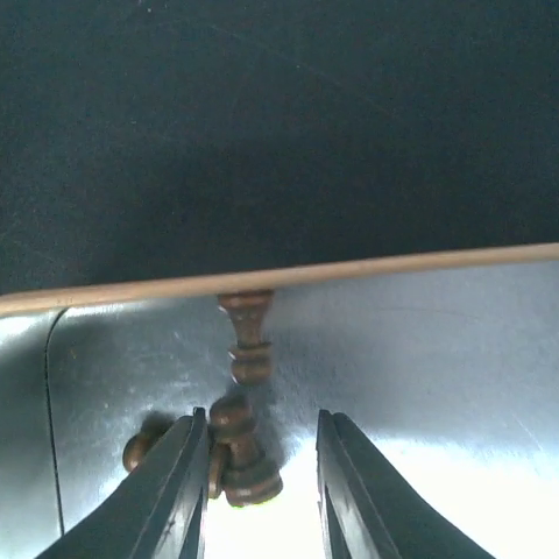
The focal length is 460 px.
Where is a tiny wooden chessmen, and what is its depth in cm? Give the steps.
Position in the image: (252, 480)
Edge pixels: (217, 401), (260, 503)
Span in the image = √((260 - 217)² + (503 - 401)²) = 111 px
True span ≈ 2.7 cm
Depth = focal length × true span / span in the image = 460 × 2.7 / 111 = 11.2 cm
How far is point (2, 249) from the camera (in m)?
0.135
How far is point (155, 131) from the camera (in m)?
0.130
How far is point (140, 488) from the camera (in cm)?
6.2
